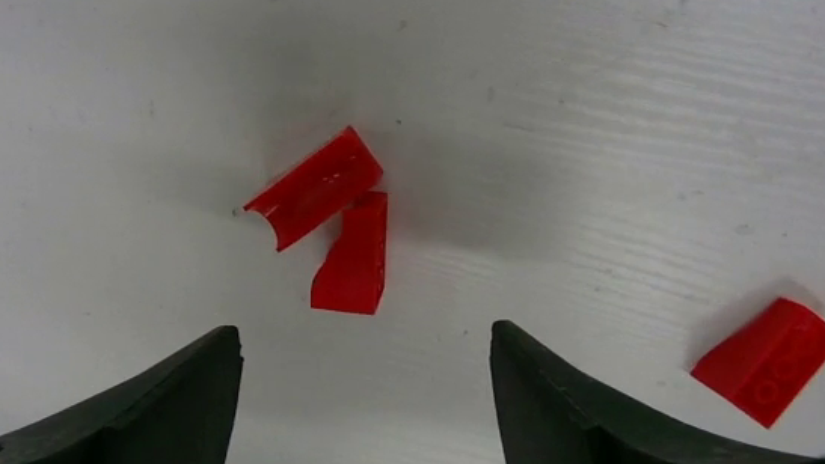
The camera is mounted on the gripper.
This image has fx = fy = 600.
> To get my fingers lined up with the red lego at <760, 368>, which way and how far do I move sideways?
From here, 105 mm right.
